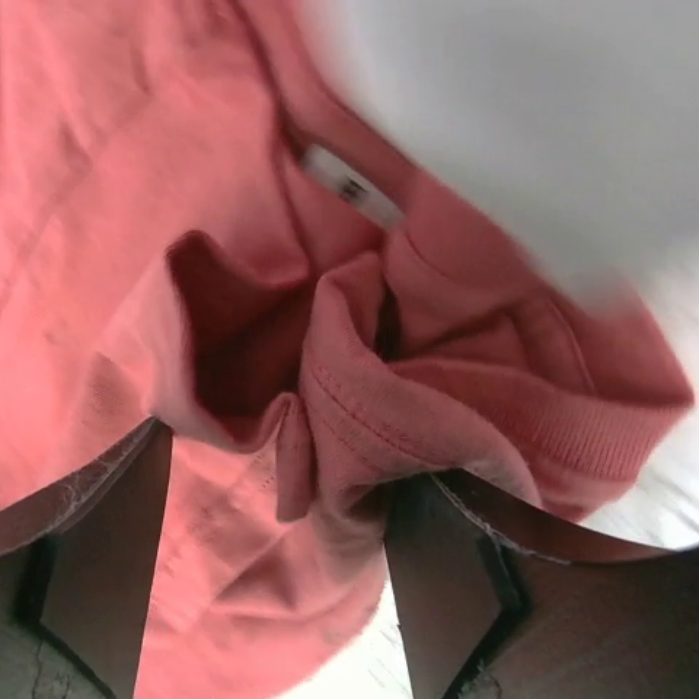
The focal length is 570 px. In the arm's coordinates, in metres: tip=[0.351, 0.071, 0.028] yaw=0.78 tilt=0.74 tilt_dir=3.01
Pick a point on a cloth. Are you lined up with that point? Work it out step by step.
Cloth: at (93, 246)
Spot straight below the gripper: (269, 430)
Error right in the image ~ -0.072 m
Error up in the image ~ 0.043 m
Image right, in the arm's axes = (cos(yaw), sin(yaw)) = (cos(0.78), sin(0.78)) = (0.711, 0.703)
Image up, in the arm's axes = (-sin(yaw), cos(yaw)) = (-0.703, 0.711)
Move = error right * image right + error up * image up = -0.072 * (0.711, 0.703) + 0.043 * (-0.703, 0.711) = (-0.081, -0.020) m
Target = tip + move = (0.351, 0.071) + (-0.081, -0.020) = (0.270, 0.051) m
Length of the move = sqrt((-0.081)**2 + (-0.020)**2) = 0.083 m
Lined up (within 0.02 m)? 0.083 >= 0.02, so no
